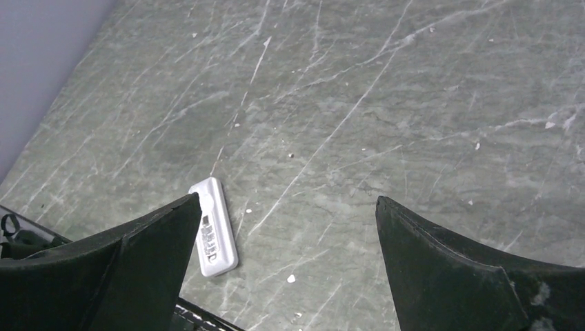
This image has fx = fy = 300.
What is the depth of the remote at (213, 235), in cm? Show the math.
Actual size ≈ 13.0 cm
Edges: (203, 180), (221, 273)
Apparent size = √((221 - 203)² + (273 - 180)²) = 95 px
Depth = focal length · actual size / apparent size = 300 · 13.0 / 95 = 41.1 cm
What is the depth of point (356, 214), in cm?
35.5
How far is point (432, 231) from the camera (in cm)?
9.7
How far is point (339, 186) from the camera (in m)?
0.38
